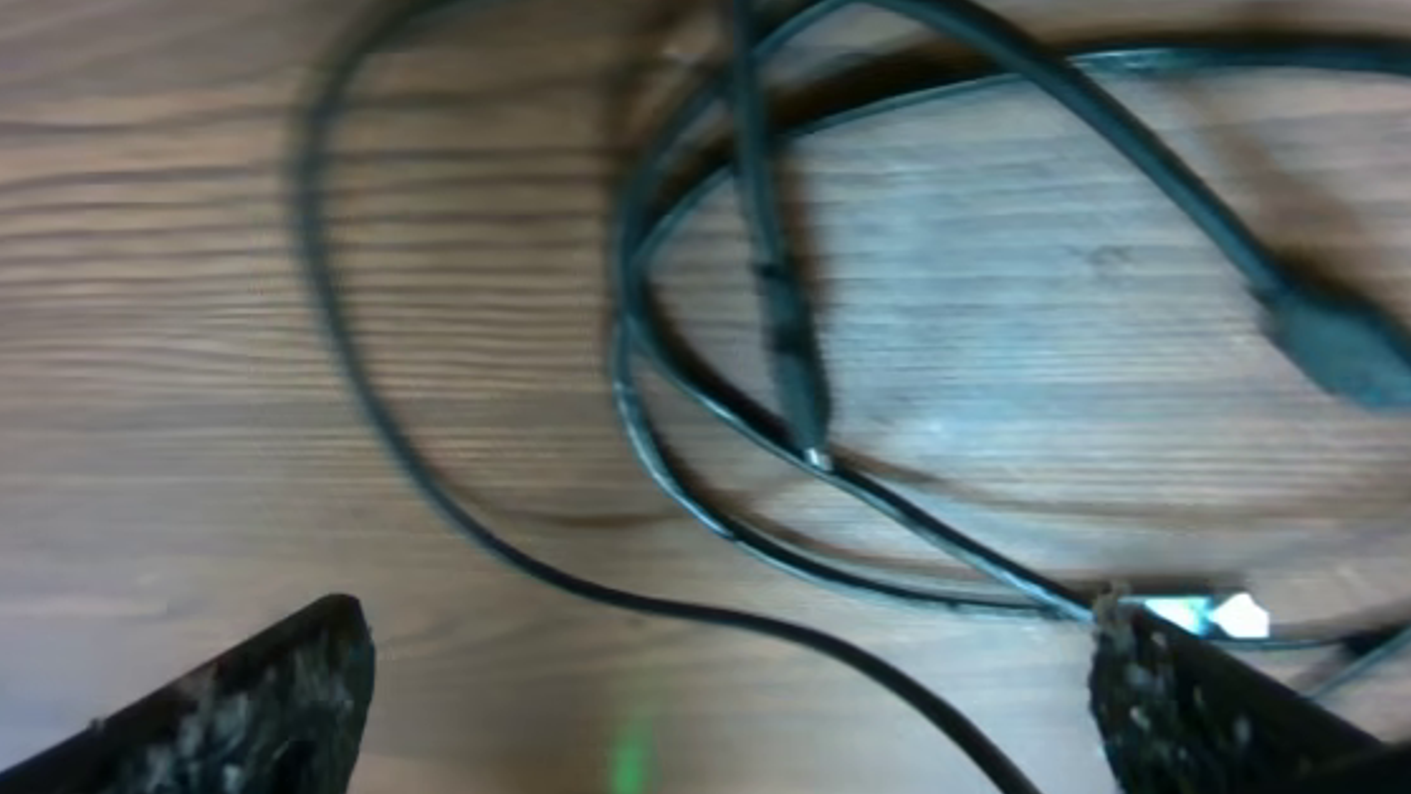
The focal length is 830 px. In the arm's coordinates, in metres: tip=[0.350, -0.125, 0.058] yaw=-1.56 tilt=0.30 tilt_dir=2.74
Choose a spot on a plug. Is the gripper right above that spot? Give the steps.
Plug: at (1349, 345)
Spot straight below the gripper: (777, 302)
Offset right in the picture ≈ 0.092 m
Offset up in the picture ≈ 0.002 m
Picture right, in the arm's axes = (cos(yaw), sin(yaw)) = (cos(-1.56), sin(-1.56)) = (0.011, -1.000)
Picture up, in the arm's axes = (-sin(yaw), cos(yaw)) = (1.000, 0.011)
Move = offset right × picture right + offset up × picture up = 0.092 × (0.011, -1.000) + 0.002 × (1.000, 0.011) = (0.003, -0.092) m
Target = tip + move = (0.350, -0.125) + (0.003, -0.092) = (0.353, -0.217) m
Distance to move = √(0.003² + (-0.092)²) = 0.092 m
Lined up (within 0.02 m)? 0.092 ≥ 0.02, so no
